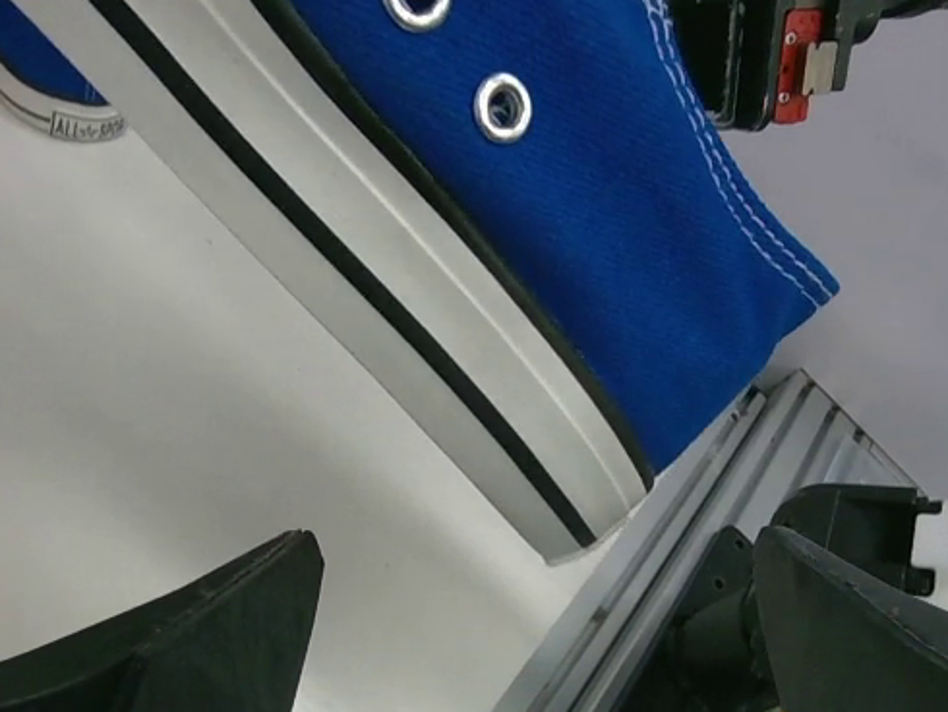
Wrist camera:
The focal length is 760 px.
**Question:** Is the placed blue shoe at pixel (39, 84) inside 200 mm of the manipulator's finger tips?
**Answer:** no

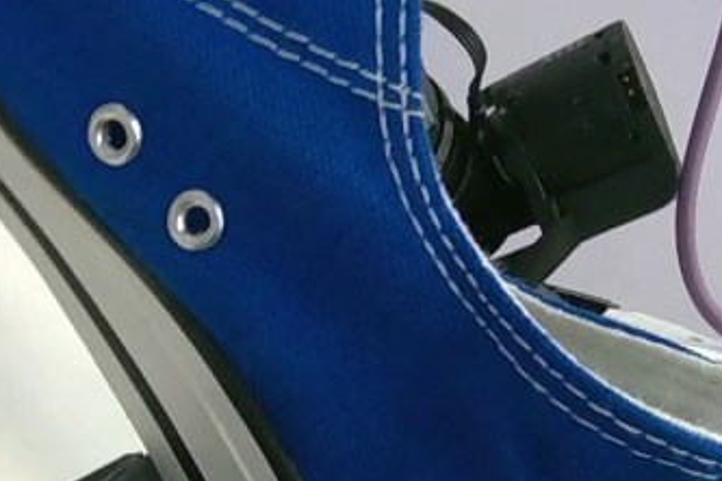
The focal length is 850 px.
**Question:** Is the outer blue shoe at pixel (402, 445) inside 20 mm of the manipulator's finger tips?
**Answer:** no

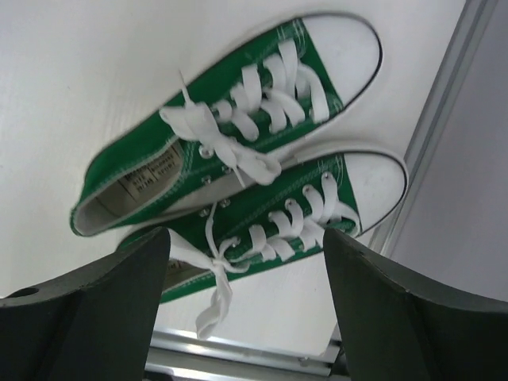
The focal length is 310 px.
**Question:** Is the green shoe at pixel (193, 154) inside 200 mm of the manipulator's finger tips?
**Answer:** yes

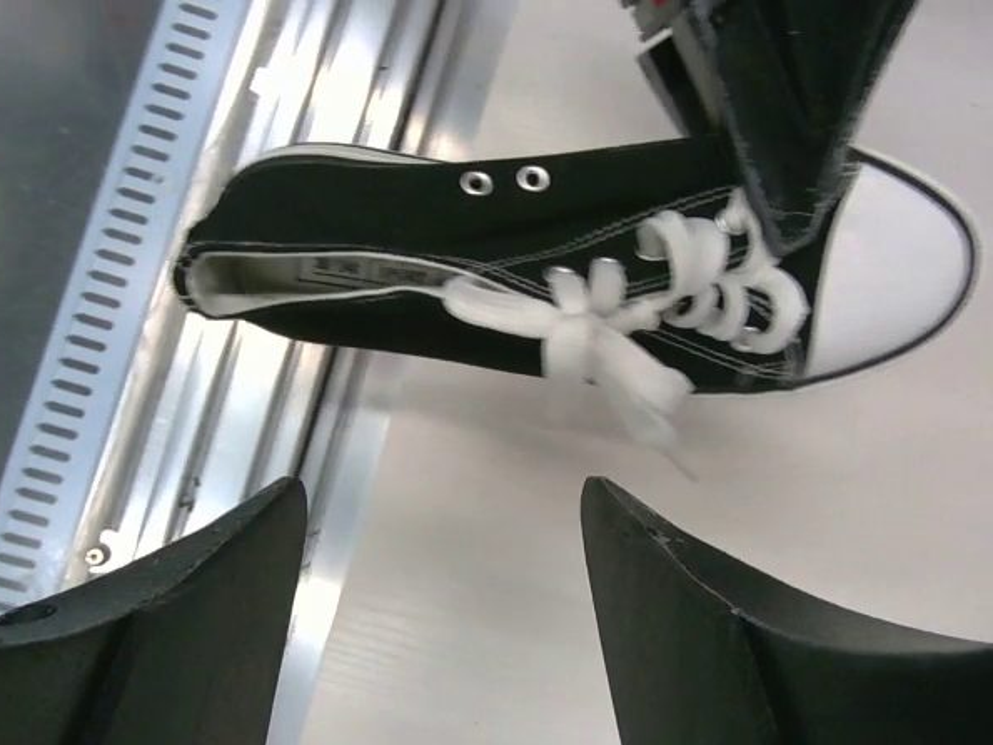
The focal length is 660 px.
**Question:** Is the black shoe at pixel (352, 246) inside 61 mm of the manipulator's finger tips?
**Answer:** no

